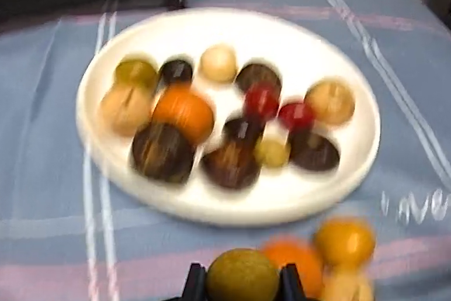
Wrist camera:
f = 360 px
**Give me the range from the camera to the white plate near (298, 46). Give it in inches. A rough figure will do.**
14 in

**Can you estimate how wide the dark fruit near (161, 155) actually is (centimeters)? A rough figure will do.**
4 cm

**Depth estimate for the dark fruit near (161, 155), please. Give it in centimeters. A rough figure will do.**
23 cm

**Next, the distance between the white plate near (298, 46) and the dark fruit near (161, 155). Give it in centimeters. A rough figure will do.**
21 cm

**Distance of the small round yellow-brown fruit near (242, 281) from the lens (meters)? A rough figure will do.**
0.12 m

